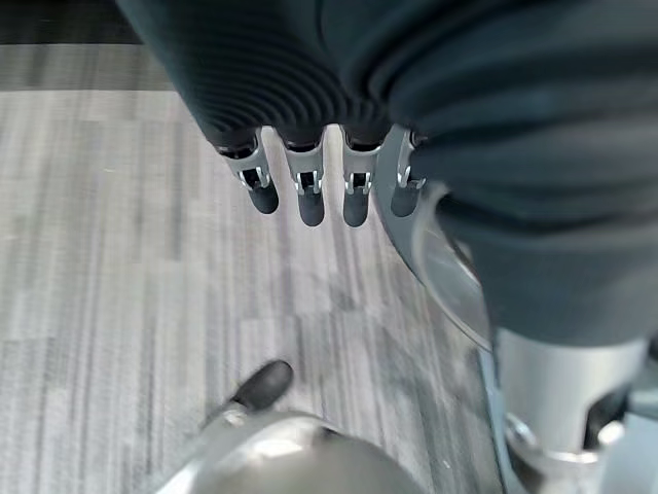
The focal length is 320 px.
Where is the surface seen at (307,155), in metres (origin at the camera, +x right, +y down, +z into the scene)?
(-0.013, -0.049, 0.145)

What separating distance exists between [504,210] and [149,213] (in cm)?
67.2

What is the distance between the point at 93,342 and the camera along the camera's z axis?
0.553 meters

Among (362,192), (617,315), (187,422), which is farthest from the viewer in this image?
(187,422)

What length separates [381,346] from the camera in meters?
0.616

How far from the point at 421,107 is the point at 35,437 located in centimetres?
73.1

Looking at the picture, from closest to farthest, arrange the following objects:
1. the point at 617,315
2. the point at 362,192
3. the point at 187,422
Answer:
the point at 617,315 < the point at 362,192 < the point at 187,422

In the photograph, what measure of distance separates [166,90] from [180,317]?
18.74 inches

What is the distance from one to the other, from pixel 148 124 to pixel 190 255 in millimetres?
292

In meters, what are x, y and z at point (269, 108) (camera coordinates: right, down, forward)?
(-0.018, -0.042, 0.086)

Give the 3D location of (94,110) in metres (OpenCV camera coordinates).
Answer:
(-0.482, -0.307, 0.641)

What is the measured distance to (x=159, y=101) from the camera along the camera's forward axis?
66.6 centimetres

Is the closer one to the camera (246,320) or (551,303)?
(551,303)

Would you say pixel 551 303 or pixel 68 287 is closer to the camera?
pixel 551 303

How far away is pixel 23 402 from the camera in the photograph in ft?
1.688

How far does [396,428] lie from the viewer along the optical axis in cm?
57.7

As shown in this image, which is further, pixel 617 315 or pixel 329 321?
pixel 329 321

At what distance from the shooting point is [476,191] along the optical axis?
67mm

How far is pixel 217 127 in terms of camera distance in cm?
9.8

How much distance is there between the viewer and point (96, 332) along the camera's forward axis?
1.829 feet

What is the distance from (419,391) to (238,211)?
493 mm

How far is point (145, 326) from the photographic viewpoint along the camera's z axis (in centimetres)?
57.3

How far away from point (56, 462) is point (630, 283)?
733 mm
